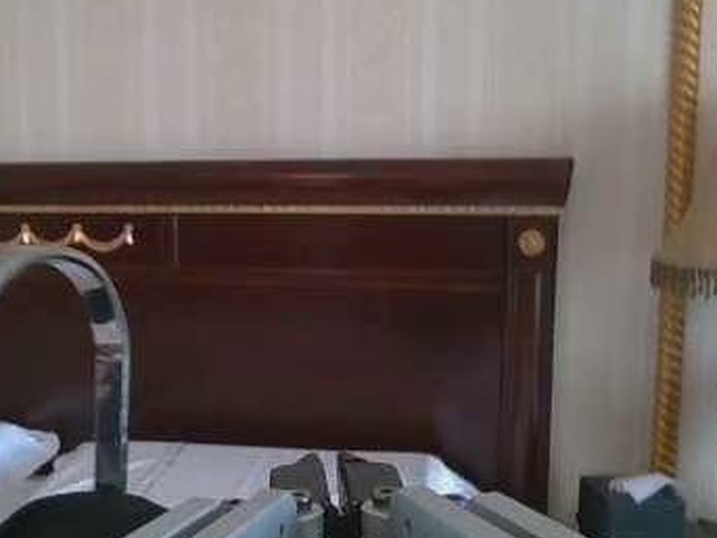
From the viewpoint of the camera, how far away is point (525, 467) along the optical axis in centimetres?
151.3

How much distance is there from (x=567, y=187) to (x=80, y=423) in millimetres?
1042

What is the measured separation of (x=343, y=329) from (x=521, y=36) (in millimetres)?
615

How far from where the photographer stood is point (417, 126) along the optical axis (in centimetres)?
154.3

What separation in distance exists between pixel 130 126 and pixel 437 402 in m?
0.800

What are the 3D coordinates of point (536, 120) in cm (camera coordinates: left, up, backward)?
(-31.6, 26.6, -151.8)

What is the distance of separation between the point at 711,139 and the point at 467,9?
18.87 inches

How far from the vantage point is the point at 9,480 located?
58.08 inches

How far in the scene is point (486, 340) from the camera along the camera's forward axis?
1507 mm

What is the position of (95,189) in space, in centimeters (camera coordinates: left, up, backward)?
(51.2, 15.5, -156.5)

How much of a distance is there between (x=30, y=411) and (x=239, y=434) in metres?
0.450

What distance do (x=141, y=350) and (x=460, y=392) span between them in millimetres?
622

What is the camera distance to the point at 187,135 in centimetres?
159.3

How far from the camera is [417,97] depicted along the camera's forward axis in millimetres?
1538

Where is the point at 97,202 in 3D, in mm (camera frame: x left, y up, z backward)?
(509, 131, -1568)

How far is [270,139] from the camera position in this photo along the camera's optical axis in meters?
1.575

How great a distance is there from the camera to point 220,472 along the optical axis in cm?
138.0

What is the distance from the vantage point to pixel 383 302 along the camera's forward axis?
1523 millimetres
